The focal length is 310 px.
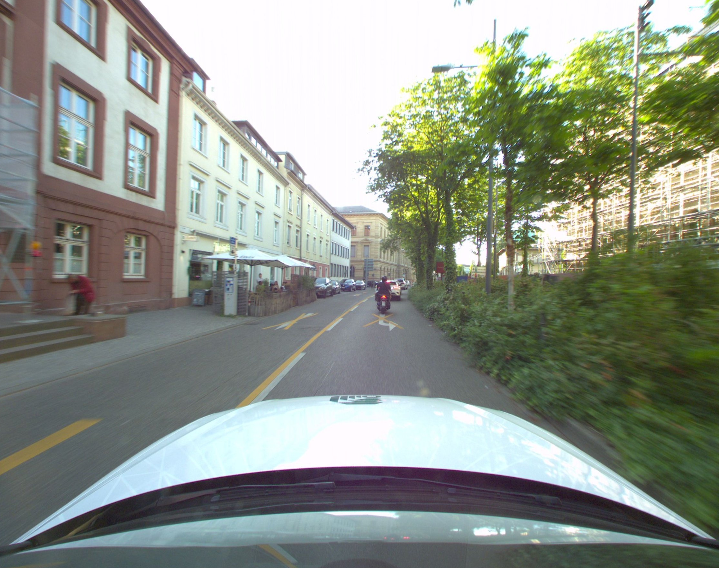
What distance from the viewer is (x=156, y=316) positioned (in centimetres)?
1110

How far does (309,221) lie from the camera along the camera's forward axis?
3612 cm

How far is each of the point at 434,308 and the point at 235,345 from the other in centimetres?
631

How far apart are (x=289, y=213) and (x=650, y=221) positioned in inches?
1133

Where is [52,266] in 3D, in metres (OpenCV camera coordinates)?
(-8.71, -0.51, 8.56)

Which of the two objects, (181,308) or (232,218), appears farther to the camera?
(232,218)

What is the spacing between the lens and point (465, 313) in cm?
786

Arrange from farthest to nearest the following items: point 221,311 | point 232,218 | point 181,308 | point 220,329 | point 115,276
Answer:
1. point 232,218
2. point 181,308
3. point 221,311
4. point 115,276
5. point 220,329

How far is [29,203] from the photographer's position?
6.13 meters

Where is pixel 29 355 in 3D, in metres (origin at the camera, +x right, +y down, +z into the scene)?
(-6.12, 1.30, 5.62)

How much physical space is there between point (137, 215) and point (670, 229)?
3092cm

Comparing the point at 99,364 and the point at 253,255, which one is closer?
the point at 99,364

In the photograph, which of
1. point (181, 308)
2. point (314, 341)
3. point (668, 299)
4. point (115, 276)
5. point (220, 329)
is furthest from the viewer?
point (181, 308)

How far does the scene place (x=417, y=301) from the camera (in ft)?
51.1

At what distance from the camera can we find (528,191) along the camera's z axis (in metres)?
7.29

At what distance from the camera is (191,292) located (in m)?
14.4

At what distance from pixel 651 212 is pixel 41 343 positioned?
1454 inches

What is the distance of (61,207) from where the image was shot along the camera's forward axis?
8.66m

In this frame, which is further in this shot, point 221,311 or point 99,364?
point 221,311

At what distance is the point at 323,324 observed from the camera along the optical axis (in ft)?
35.5

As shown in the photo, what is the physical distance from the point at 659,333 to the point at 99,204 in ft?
46.1

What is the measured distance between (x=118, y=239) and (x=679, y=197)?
35122mm

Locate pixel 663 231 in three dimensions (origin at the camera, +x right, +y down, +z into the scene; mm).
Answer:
(23750, -4086, 25078)
